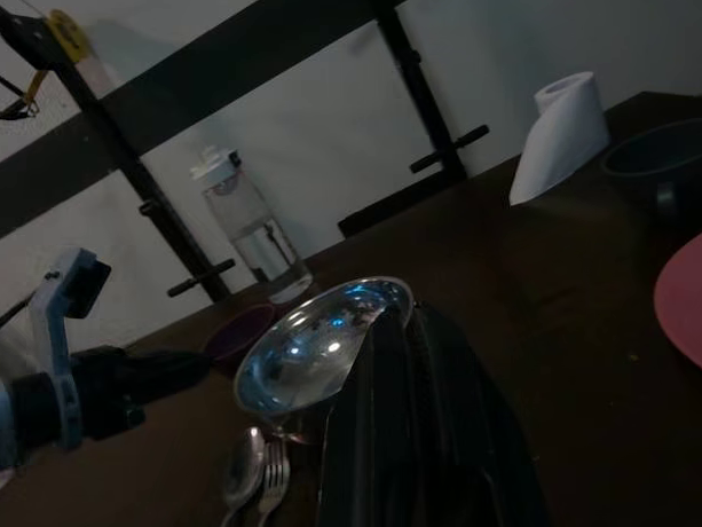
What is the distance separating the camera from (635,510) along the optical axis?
22.0 cm

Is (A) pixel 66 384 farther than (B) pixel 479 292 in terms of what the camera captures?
No

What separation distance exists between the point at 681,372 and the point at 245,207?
0.503 m

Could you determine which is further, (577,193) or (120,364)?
(577,193)

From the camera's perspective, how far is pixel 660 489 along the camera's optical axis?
22.1 cm

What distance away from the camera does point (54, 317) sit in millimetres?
320

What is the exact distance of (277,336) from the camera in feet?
1.301

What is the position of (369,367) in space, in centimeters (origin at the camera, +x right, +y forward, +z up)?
(0.3, 8.2, -1.8)

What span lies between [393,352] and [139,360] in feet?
1.041

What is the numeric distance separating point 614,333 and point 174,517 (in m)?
0.376

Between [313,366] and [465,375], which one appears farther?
[313,366]

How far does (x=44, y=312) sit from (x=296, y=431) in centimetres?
18.9

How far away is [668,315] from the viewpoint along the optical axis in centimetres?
28.3

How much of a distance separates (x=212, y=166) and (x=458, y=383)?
0.574 m

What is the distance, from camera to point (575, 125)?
1.767 feet

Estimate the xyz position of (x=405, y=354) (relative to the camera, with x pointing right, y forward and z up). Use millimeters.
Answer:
(10, 86, -17)

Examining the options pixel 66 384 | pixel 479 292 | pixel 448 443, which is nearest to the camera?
pixel 448 443

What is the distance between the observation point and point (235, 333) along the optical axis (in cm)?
52.4

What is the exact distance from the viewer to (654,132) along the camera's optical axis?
1.300ft

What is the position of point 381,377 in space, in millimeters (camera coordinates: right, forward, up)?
(5, 79, -19)

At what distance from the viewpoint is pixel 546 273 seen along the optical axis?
1.364 feet

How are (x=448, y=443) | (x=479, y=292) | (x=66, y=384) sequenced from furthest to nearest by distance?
(x=479, y=292)
(x=66, y=384)
(x=448, y=443)

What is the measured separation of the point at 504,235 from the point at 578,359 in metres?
0.226
